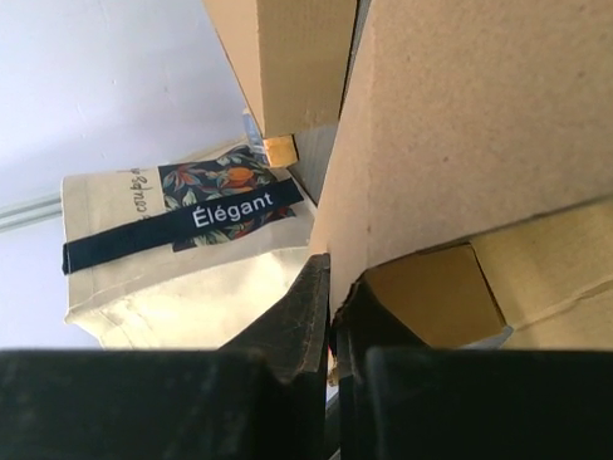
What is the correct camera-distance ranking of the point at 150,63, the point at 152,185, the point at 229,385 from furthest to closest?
1. the point at 150,63
2. the point at 152,185
3. the point at 229,385

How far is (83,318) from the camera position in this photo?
0.477 m

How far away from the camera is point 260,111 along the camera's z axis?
1.149 feet

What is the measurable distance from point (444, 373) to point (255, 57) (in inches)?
11.82

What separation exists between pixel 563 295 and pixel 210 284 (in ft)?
1.213

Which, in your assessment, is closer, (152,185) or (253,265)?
(253,265)

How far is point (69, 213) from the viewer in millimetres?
540

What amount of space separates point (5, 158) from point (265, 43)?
626 mm

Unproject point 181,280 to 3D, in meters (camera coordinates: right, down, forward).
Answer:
(-0.120, 0.049, 0.487)

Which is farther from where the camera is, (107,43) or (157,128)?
(157,128)

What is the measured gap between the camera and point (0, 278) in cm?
82.6

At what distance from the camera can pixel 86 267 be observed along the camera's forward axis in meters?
0.504

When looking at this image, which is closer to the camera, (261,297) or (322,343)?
(322,343)

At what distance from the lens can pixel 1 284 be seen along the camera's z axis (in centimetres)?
82.3

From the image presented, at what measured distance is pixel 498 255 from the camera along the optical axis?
22.9 centimetres

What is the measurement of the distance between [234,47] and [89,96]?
417mm

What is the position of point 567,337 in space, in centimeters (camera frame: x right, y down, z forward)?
(10.9, 4.5, 19.8)

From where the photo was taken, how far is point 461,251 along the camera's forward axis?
0.816 feet

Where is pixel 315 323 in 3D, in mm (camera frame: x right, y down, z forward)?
(2, 18, 96)

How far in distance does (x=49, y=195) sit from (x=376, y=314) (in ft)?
2.932

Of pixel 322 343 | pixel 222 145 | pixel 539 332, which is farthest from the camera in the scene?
pixel 222 145

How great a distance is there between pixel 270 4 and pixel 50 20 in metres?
0.422

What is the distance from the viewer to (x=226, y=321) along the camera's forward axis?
0.546 metres
